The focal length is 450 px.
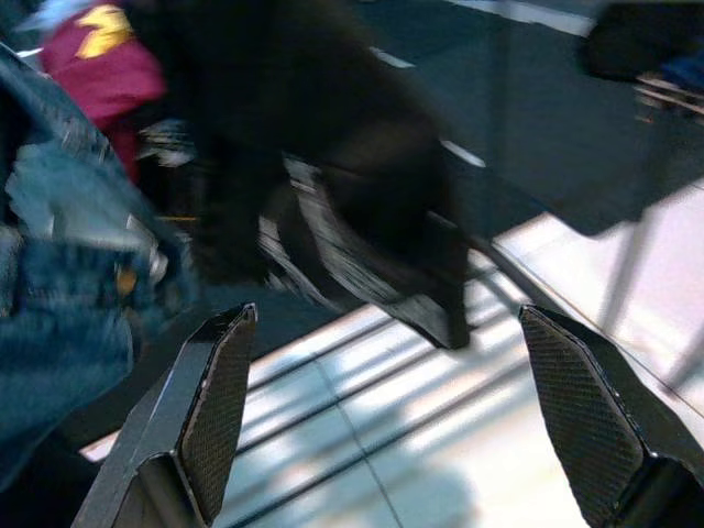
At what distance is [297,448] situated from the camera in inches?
32.75

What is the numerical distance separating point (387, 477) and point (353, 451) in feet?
0.250

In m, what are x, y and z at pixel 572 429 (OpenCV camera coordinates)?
(0.043, 0.034, 0.087)

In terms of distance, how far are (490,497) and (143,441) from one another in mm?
799

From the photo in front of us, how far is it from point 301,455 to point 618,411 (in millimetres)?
834

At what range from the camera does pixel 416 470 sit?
774 millimetres

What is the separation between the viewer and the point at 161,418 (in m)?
0.073

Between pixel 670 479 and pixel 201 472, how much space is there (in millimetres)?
72

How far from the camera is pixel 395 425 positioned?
32.55 inches

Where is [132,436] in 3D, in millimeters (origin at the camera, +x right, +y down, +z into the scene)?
(-35, 29, 72)

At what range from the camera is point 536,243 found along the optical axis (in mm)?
1038

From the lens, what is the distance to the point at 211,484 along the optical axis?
76 mm

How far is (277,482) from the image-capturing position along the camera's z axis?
799mm

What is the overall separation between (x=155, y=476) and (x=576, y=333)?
8.2cm

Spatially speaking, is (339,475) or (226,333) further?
(339,475)

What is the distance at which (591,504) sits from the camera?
7.9 centimetres

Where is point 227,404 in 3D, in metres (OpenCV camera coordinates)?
(-0.024, 0.028, 0.086)

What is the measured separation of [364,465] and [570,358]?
787 millimetres

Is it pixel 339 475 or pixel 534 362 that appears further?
pixel 339 475

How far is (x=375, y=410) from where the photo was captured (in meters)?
0.852
